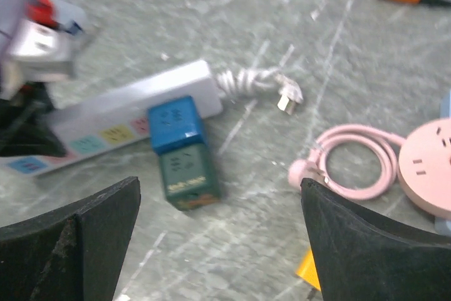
What translation, in inches, carries the fingertip point onto the socket? Express it along the camera axes: x right, y forward, z up.
[-5.2, 7.0, 2.3]
